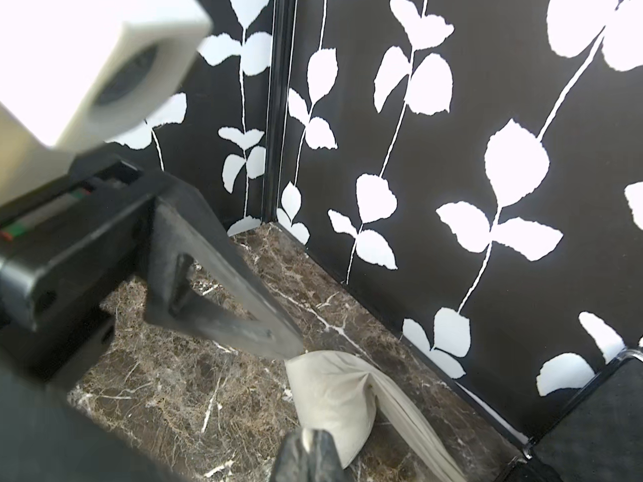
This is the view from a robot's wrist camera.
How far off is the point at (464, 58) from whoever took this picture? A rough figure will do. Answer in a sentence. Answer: The distance from the camera to the point at (464, 58) comes out to 482 mm.
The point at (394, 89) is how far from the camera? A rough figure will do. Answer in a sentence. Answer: Measured from the camera, the point at (394, 89) is 573 mm away.
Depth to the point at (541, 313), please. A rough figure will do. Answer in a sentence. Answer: Along the camera's viewing axis, the point at (541, 313) is 503 mm out.
